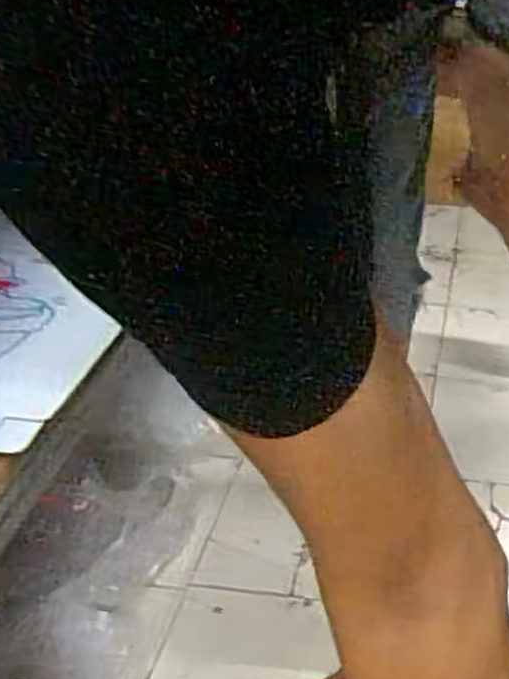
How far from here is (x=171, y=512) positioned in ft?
3.904

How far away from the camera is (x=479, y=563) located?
0.324 metres

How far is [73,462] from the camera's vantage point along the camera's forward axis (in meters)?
1.192

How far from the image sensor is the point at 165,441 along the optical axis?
128.4 centimetres

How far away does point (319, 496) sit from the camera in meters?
0.305

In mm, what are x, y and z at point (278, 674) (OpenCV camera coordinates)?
(25, 417, 932)

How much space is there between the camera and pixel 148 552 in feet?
3.646

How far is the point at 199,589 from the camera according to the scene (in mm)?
1072

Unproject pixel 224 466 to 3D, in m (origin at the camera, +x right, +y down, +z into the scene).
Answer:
(-0.046, 0.210, 1.277)

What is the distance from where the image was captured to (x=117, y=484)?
47.34 inches

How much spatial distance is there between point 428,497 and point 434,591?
0.141 ft

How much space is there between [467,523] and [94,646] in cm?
71.6

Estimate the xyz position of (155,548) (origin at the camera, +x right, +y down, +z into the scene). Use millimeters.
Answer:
(-139, 301, 1121)

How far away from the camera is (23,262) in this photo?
1.019 meters
